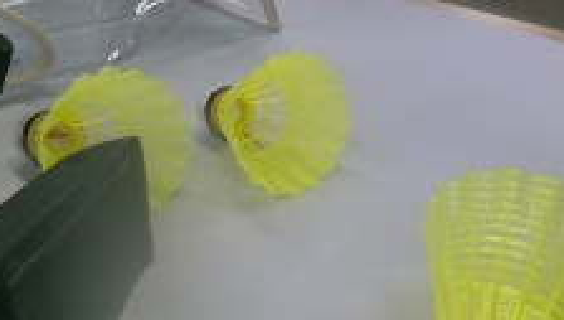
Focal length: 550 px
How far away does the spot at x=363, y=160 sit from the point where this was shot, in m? Roughly 0.282 m
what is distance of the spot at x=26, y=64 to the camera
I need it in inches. Roughly 13.6 in
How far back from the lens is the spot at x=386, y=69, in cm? Roughly 38.0 cm
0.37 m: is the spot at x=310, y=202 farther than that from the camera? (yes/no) No
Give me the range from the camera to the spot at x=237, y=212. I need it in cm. Roughly 24.7 cm
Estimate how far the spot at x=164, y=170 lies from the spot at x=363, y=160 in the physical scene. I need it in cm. Roughly 9.8 cm
